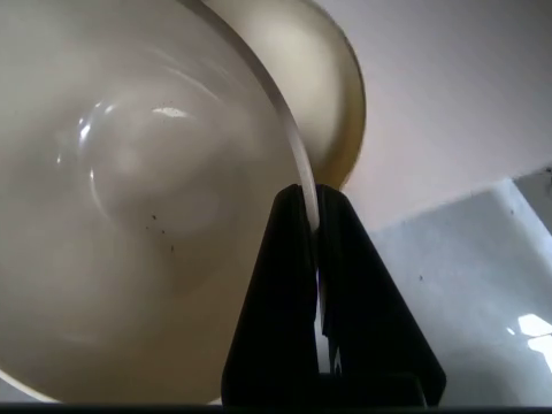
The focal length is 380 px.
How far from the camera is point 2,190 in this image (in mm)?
169

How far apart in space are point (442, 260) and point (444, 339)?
0.127 metres

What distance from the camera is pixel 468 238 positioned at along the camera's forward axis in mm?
582

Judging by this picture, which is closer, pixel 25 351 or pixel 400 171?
pixel 25 351

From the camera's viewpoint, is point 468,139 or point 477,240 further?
point 477,240

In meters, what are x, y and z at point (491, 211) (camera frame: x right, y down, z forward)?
(0.332, 0.006, 0.572)

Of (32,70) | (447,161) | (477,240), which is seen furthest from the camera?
(477,240)

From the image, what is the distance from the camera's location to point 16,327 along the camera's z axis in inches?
6.33

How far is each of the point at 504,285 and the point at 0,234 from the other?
0.626 m

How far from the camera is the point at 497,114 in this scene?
0.634 ft

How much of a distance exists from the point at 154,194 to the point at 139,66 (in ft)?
0.201

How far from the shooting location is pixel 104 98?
0.585 ft

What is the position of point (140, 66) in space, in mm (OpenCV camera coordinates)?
(-60, -63, 167)

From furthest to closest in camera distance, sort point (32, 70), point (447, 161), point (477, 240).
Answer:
1. point (477, 240)
2. point (447, 161)
3. point (32, 70)

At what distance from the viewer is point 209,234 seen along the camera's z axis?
18.8cm

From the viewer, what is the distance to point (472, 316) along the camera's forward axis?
0.581 meters

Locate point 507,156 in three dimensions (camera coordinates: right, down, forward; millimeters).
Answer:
(119, -26, 190)

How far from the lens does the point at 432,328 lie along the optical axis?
0.601 m

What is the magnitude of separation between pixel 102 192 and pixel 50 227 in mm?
29

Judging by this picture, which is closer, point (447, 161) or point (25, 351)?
point (25, 351)

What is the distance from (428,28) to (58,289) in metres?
0.233

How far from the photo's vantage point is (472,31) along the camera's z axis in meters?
0.199

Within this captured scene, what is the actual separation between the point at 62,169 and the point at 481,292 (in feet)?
1.953
